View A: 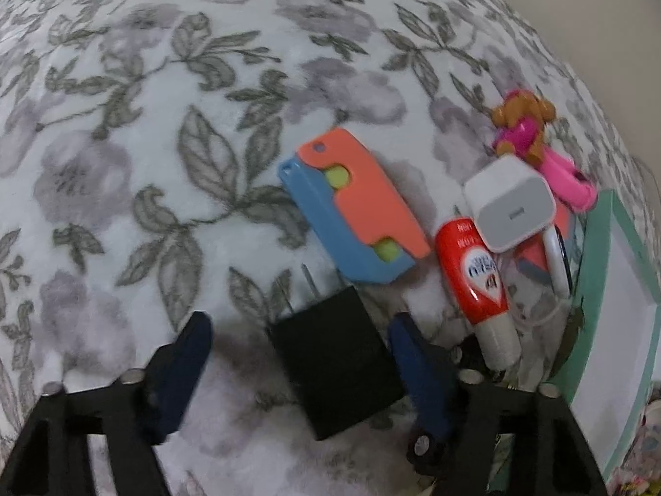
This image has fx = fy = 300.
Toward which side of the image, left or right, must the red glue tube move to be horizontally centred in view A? left
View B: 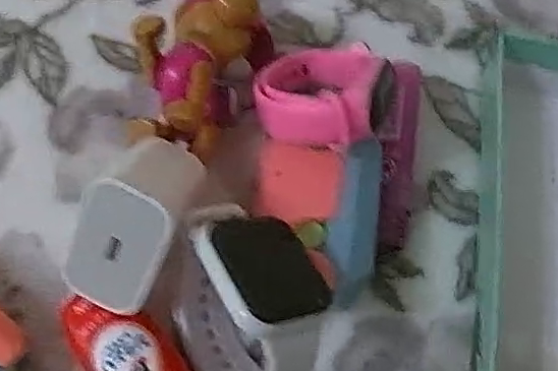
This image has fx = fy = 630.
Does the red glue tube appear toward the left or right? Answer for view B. left
